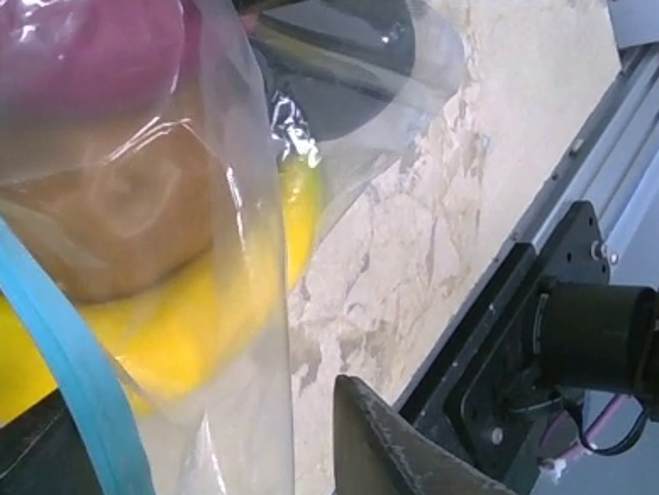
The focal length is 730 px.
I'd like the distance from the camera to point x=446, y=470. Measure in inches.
approximately 3.7 in

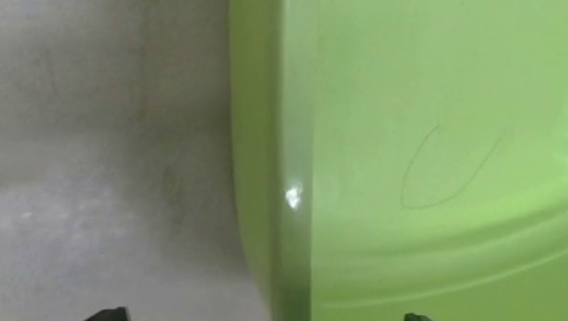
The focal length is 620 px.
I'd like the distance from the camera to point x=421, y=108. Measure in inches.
approximately 9.7 in

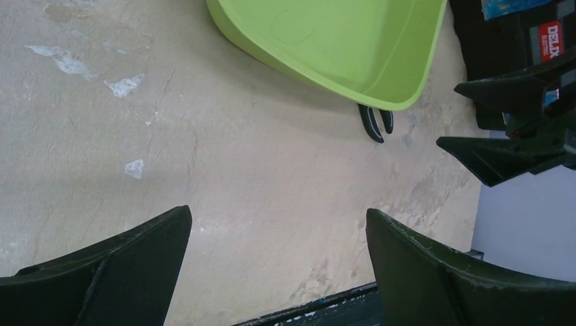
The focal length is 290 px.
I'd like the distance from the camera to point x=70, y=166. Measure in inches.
approximately 9.0 in

